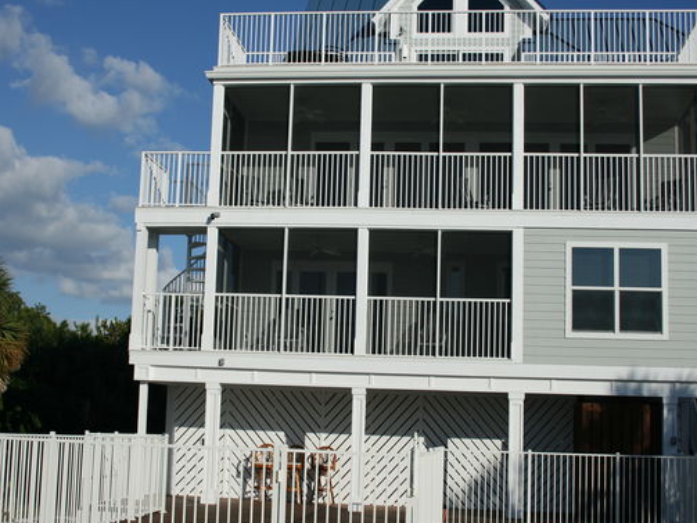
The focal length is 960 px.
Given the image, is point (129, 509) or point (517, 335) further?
point (517, 335)

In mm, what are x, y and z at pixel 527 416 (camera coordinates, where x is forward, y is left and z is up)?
(19349, -3622, -3144)

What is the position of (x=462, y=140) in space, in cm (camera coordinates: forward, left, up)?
(2140, -253, 269)

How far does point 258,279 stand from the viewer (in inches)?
857

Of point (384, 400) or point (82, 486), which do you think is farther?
point (384, 400)

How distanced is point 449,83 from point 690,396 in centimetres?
748

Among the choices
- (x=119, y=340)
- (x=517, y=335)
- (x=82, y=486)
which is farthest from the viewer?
(x=119, y=340)

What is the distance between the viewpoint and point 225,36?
19783mm

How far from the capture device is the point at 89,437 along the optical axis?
12.5 metres

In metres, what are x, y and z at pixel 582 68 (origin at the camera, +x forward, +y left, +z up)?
(18.42, -4.50, 3.70)

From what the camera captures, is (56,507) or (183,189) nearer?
(56,507)

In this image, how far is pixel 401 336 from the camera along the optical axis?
60.9 ft

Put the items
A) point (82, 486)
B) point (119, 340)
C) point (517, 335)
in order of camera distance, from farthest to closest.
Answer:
1. point (119, 340)
2. point (517, 335)
3. point (82, 486)

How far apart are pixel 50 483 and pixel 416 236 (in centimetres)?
1030

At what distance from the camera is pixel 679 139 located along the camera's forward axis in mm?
20916

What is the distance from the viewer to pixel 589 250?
18.0 m

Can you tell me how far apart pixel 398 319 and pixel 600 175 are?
481 centimetres

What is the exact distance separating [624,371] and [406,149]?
23.4 ft

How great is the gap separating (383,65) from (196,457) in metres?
8.86

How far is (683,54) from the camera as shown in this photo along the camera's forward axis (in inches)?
747

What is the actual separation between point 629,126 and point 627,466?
303 inches

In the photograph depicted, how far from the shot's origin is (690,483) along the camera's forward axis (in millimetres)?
15443

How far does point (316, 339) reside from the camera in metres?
19.1
